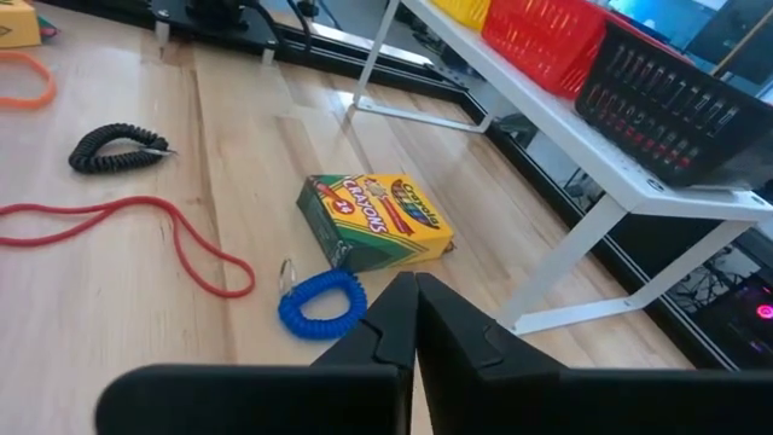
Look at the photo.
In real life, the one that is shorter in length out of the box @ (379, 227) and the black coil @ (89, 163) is the black coil.
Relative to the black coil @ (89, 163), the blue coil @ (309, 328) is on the right in the image.
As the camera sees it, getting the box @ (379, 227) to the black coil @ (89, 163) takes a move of 175 millimetres left, 39 millimetres up and 34 millimetres back.
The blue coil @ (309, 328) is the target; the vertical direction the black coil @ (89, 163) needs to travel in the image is down.
